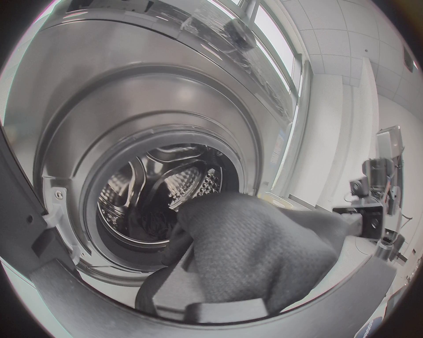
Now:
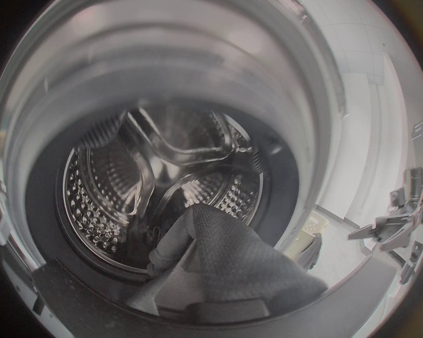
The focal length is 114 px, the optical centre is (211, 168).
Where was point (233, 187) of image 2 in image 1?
[207, 178]
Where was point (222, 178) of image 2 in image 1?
[197, 172]
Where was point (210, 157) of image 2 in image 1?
[187, 155]
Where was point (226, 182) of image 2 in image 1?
[201, 174]
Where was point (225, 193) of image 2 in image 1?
[201, 183]
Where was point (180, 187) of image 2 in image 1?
[164, 180]
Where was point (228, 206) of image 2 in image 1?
[204, 193]
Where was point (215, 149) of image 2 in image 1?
[191, 148]
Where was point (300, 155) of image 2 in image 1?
[233, 156]
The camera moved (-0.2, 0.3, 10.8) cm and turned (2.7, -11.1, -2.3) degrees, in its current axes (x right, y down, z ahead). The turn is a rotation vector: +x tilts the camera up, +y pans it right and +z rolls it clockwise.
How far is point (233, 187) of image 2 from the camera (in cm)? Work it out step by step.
Same point in image 1: (207, 178)
Lens distortion: small
Without the rotation = (207, 178) rotated by (-2.7, 11.1, 2.3) degrees = (229, 184)
Disparity in x = 229 − 233 = -4 px, too small to triangulate
Estimated depth ≈ 42.7 cm
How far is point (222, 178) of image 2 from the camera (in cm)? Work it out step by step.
Same point in image 1: (197, 172)
Lens distortion: small
Without the rotation = (197, 172) rotated by (-2.7, 11.1, 2.3) degrees = (219, 177)
Disparity in x = 219 − 222 = -3 px, too small to triangulate
Estimated depth ≈ 44.4 cm
